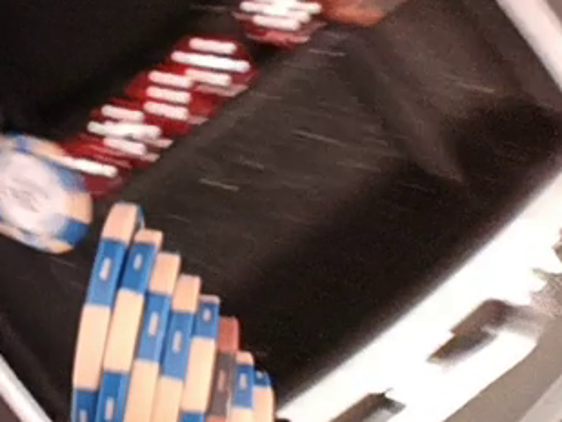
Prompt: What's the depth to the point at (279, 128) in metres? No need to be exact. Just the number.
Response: 0.20

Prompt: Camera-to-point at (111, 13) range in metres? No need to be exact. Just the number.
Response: 0.19

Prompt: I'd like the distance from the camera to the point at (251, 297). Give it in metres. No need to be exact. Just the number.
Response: 0.20

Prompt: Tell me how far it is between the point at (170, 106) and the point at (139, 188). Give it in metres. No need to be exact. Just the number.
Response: 0.03

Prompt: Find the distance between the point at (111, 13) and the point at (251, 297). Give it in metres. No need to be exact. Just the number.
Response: 0.10

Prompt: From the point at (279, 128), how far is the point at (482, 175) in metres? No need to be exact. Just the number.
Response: 0.07

